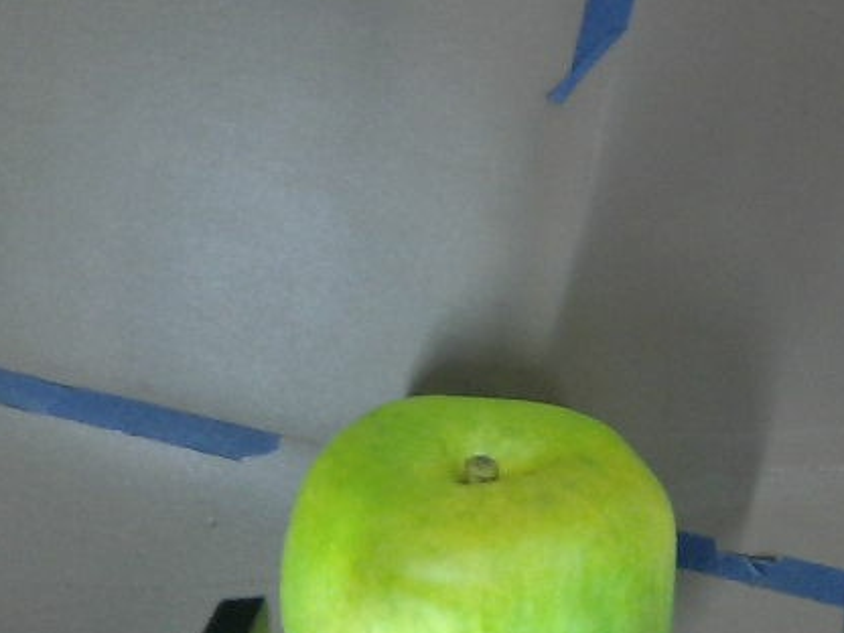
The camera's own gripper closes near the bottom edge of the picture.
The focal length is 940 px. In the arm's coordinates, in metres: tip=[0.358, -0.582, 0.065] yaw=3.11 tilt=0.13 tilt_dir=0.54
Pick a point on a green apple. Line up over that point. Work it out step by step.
Green apple: at (479, 579)
Where the gripper would land: (553, 607)
Offset right in the picture ≈ -0.012 m
Offset up in the picture ≈ 0.006 m
Picture right, in the arm's axes = (cos(yaw), sin(yaw)) = (cos(3.11), sin(3.11)) = (-1.000, 0.032)
Picture up, in the arm's axes = (-sin(yaw), cos(yaw)) = (-0.032, -1.000)
Move = offset right * picture right + offset up * picture up = -0.012 * (-1.000, 0.032) + 0.006 * (-0.032, -1.000) = (0.012, -0.006) m
New position = tip + move = (0.358, -0.582) + (0.012, -0.006) = (0.370, -0.588) m
Distance to move = sqrt(0.012^2 + (-0.006)^2) = 0.013 m
Lined up before moving (within 0.02 m)? 0.013 < 0.02, so yes
